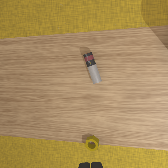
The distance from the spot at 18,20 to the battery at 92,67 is 22.2 cm.
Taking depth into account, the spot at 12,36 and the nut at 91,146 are 34.8 cm apart.
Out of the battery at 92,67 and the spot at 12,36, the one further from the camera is the spot at 12,36.
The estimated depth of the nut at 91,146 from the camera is 44.5 cm.
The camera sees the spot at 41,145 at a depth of 49.7 cm.
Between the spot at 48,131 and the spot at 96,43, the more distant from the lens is the spot at 48,131.
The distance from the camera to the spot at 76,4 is 38.2 cm.
